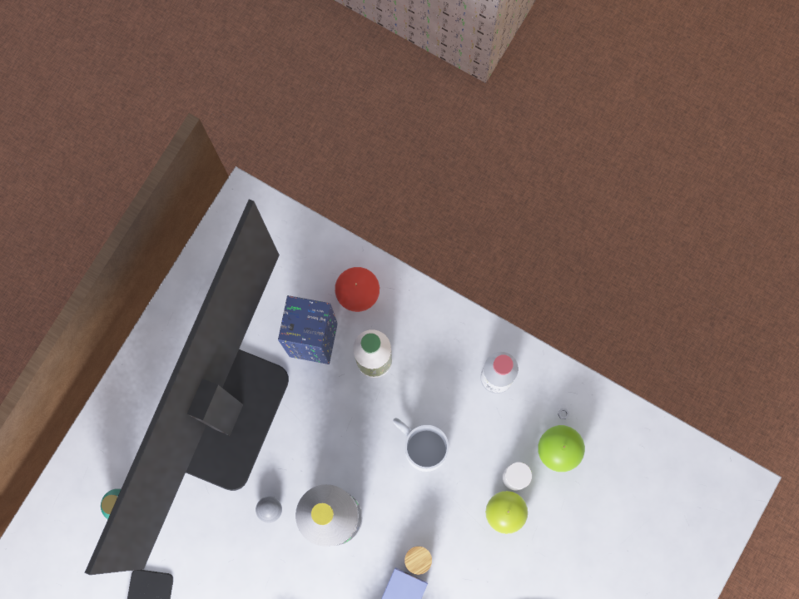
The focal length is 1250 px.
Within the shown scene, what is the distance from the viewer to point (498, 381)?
195.5cm

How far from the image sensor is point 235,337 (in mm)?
1924

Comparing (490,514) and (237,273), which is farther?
(490,514)

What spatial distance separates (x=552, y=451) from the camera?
1.988m

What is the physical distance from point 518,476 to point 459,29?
1132 mm

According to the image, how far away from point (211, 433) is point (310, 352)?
0.231 meters

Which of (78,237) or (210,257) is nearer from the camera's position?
(210,257)

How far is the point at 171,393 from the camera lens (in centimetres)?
165.4

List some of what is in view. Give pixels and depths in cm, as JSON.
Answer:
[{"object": "cylinder", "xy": [418, 560], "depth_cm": 195.9}, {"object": "ball", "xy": [269, 509], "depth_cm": 199.8}]

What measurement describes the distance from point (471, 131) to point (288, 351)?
1.054m

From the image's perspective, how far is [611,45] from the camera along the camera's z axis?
2931 millimetres

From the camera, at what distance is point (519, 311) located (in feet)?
9.235

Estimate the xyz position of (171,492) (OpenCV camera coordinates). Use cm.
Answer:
(-34.6, 29.3, 190.8)

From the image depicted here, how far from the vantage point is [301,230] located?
83.76 inches

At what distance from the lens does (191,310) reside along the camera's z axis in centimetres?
210.4

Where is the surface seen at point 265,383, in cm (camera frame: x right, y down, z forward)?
(-22.2, 13.8, 206.9)

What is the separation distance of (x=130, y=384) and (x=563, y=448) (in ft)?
2.361

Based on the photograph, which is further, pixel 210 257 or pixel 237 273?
pixel 210 257
